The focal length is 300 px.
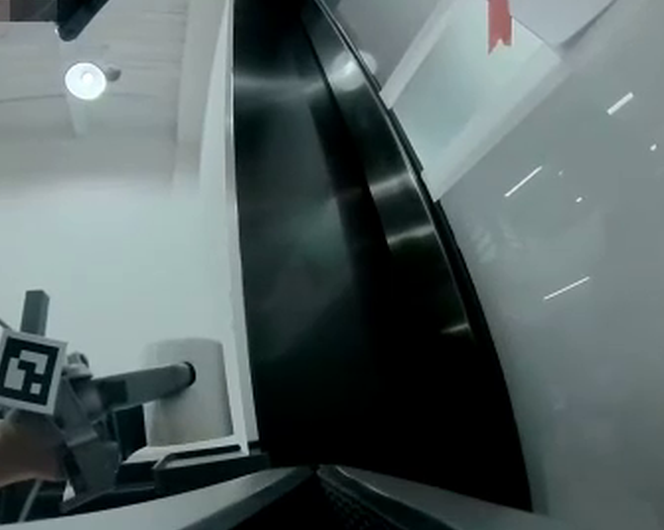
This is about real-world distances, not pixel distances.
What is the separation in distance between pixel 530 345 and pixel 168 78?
5.364 m

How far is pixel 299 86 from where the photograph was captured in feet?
1.939

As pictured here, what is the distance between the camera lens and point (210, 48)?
3.348 meters

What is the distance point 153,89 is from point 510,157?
17.675 ft

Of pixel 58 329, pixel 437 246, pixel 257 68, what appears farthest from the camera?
pixel 58 329

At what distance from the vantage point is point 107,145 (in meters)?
4.026

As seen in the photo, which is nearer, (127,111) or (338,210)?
(338,210)

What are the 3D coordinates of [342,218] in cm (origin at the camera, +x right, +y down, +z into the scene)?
(1.5, -6.6, 42.7)

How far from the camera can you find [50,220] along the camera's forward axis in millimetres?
3109

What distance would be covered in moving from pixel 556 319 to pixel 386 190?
290mm

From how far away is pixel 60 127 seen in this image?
12.591ft

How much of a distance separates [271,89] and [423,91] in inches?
11.67

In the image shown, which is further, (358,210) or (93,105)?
(93,105)

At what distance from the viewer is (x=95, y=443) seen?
0.578 feet

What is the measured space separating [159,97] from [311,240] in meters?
5.292

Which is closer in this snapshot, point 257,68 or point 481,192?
point 481,192

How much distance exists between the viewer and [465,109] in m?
0.336

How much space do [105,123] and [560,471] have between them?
615.7 cm

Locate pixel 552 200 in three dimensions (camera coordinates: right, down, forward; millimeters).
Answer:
(201, -65, 245)

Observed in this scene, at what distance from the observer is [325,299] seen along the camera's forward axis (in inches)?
13.64

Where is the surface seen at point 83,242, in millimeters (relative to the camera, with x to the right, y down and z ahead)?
(-3157, -411, 3180)

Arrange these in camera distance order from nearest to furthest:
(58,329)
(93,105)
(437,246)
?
(437,246), (58,329), (93,105)

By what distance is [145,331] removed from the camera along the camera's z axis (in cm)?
298.9
